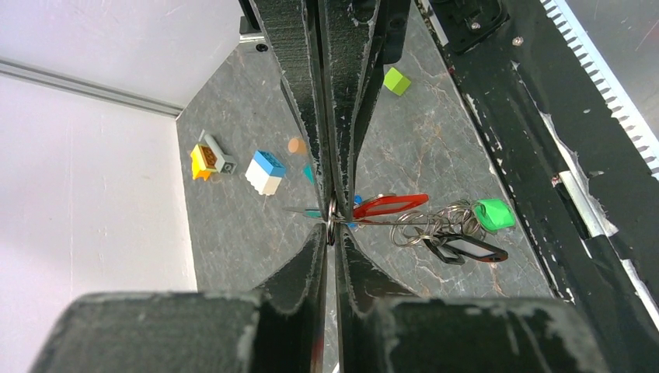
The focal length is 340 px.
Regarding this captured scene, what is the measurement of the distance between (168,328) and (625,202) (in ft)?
1.30

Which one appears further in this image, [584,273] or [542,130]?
[542,130]

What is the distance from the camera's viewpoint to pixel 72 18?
25.80 inches

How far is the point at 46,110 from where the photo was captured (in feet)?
2.40

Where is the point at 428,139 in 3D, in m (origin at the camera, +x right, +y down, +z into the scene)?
(0.124, -0.063, 0.442)

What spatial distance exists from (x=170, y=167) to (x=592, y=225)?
90.4cm

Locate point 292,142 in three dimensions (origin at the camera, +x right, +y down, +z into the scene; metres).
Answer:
(-0.067, -0.072, 0.539)

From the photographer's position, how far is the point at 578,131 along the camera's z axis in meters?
0.34

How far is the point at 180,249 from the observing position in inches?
32.69

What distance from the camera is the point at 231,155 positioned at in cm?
74.0

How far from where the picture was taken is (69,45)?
0.70 meters

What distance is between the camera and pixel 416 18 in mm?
470

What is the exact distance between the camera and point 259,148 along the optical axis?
675 millimetres

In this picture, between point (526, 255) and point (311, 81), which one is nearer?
point (311, 81)

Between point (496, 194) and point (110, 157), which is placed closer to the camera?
point (496, 194)

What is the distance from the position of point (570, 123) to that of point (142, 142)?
910 mm

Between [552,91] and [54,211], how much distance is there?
87.3 centimetres

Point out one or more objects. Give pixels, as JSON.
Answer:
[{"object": "thin grey keyring", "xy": [331, 221]}]
